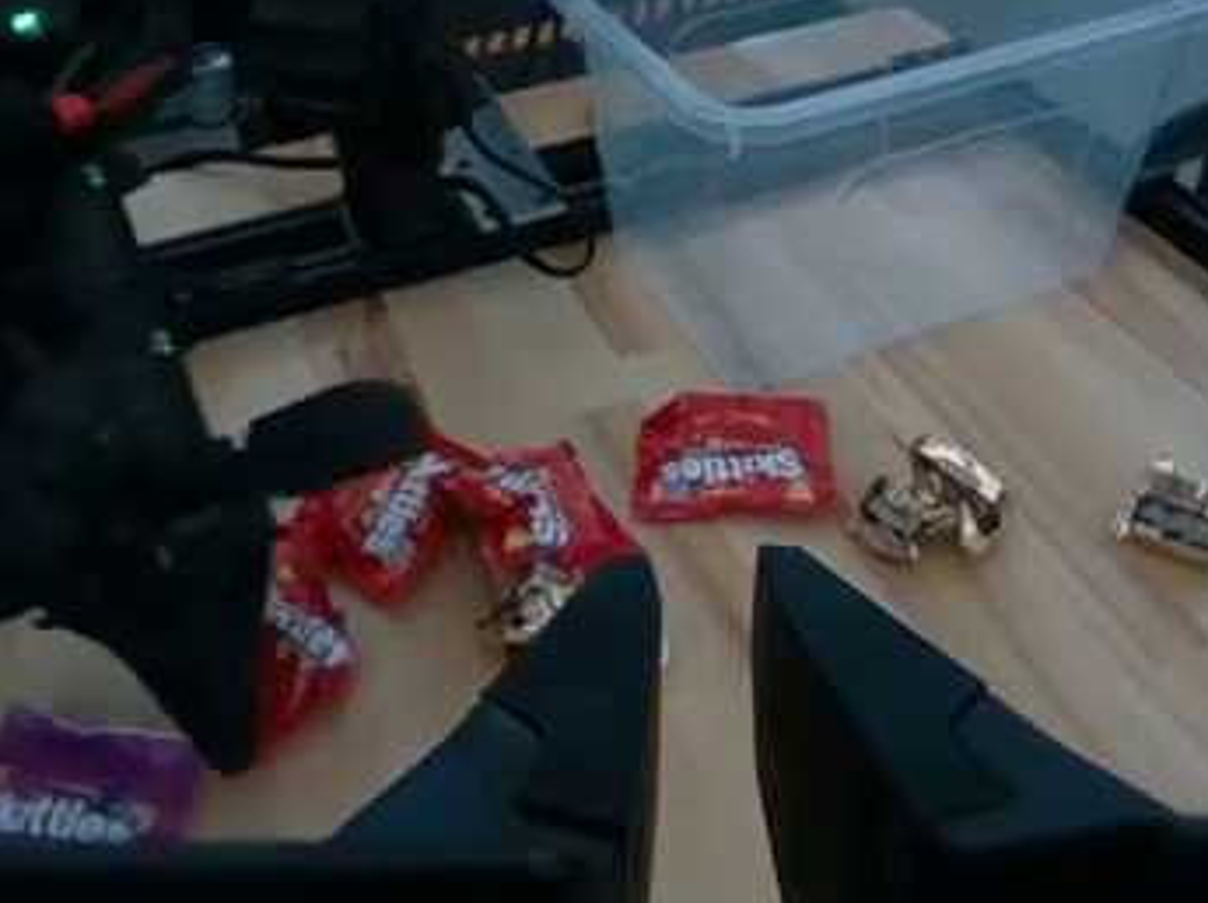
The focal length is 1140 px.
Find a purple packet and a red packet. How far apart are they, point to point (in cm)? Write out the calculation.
Purple packet: pixel (71, 782), depth ≈ 38.8 cm
Red packet: pixel (733, 446), depth ≈ 48.0 cm
Gap across the image ≈ 26.5 cm
Depth gap = 48.0 − 38.8 = 9.2 cm
Straight-line distance = √(gap across the image² + depth gap²) = √(26.5² + 9.2²) = 28.1 cm
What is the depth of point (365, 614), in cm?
44.0
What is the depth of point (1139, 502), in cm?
44.0
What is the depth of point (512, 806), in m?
0.060
